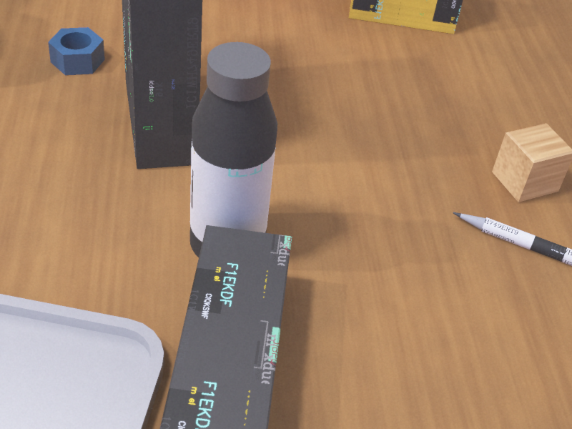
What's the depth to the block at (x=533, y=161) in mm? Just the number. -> 517
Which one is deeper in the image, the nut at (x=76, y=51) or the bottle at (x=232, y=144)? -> nut
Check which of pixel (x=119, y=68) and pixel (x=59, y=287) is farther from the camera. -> pixel (x=119, y=68)
